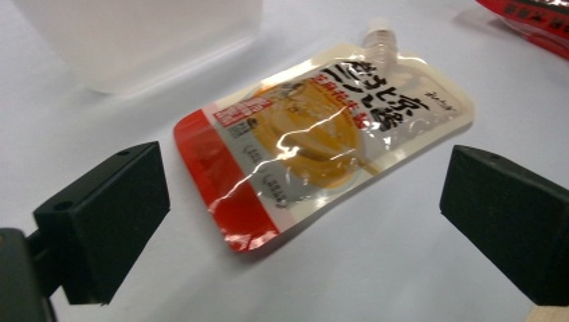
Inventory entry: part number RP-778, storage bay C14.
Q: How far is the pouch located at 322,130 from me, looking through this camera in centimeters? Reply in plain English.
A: About 14.7 cm.
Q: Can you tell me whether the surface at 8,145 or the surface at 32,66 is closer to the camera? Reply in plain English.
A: The surface at 8,145 is in front.
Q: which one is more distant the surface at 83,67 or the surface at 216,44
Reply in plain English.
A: Looks like the surface at 216,44.
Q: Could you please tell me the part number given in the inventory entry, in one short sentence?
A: The part number in the entry is RP-778.
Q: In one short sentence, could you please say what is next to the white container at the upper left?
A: A shiny red and whitish packet with a spout is next to the white container.
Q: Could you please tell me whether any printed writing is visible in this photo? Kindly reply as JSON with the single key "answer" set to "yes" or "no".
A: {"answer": "yes"}
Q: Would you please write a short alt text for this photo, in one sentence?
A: A glossy pouch with a clear spout and printed Asian characters lies on a pale surface between two dark gripper jaws.
